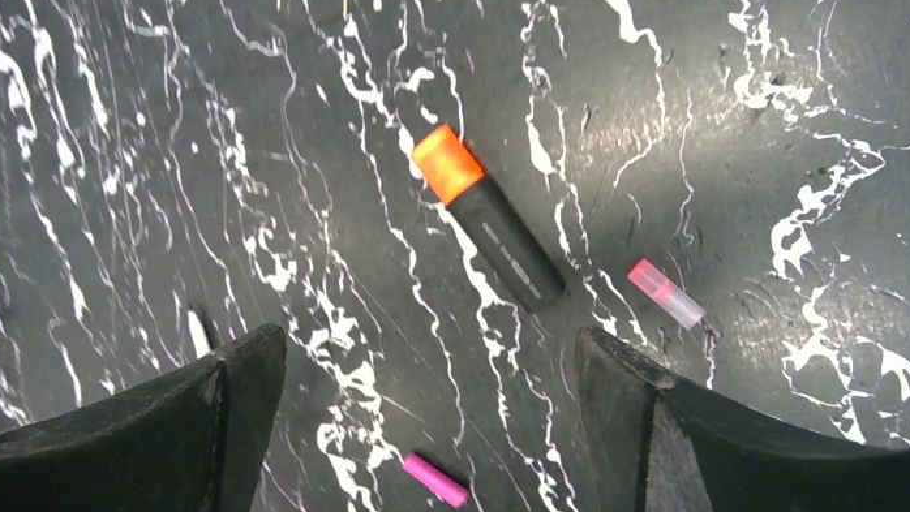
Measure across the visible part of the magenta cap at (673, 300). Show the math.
True size ≈ 4.0 cm
Edge pixels: (635, 267), (698, 322)
Size in pixels = √((698 − 635)² + (322 − 267)²) = 84 px
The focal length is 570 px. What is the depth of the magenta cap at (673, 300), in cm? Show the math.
Distance from the camera = focal length × true size / size in pixels = 570 × 4.0 / 84 = 27.1 cm
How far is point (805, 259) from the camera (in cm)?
25.7
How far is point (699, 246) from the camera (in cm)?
27.1
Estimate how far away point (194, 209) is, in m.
0.375
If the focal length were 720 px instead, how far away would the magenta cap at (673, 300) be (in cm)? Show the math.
Distance from the camera = focal length × true size / size in pixels = 720 × 4.0 / 84 = 34.3 cm
